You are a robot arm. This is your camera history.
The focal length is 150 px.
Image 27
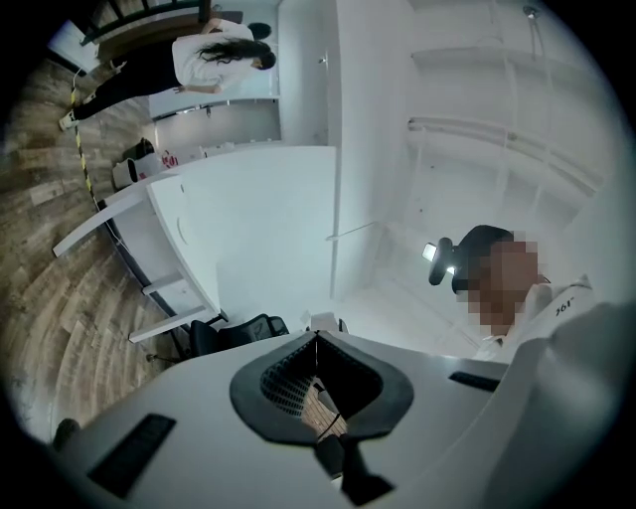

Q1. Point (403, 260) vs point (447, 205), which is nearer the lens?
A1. point (447, 205)

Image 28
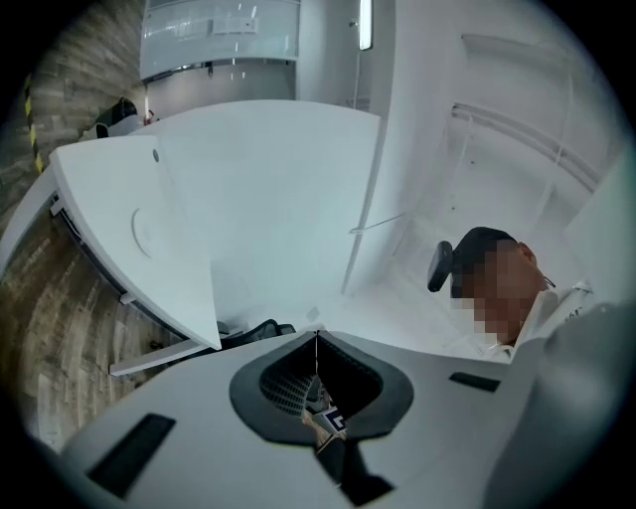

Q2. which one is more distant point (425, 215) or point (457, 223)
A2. point (425, 215)

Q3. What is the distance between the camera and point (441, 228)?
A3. around 1.55 m

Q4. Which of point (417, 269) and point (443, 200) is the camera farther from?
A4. point (417, 269)

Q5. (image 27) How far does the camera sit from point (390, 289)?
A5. around 2.37 m

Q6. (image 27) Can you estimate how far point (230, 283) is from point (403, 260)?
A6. around 2.21 m

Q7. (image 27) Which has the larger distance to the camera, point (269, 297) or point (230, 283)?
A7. point (269, 297)

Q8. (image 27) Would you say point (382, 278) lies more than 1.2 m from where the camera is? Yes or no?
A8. yes

